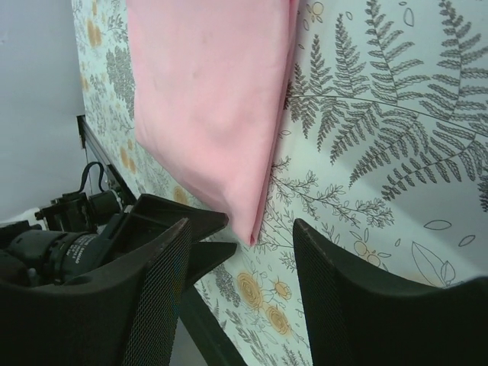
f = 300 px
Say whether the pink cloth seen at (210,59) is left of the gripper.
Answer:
Yep.
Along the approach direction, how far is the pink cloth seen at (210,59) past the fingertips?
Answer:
149mm.
